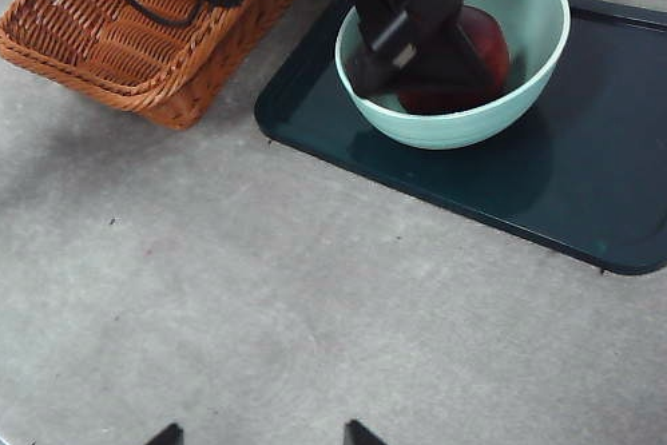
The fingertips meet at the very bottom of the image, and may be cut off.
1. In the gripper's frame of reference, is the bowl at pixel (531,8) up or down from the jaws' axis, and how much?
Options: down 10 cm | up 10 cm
up 10 cm
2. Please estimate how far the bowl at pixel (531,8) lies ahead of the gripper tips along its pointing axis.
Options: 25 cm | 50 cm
25 cm
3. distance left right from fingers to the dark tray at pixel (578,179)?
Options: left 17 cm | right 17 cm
right 17 cm
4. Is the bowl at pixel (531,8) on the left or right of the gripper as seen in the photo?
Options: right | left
right
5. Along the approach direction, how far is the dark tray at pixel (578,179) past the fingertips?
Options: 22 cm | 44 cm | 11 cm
22 cm
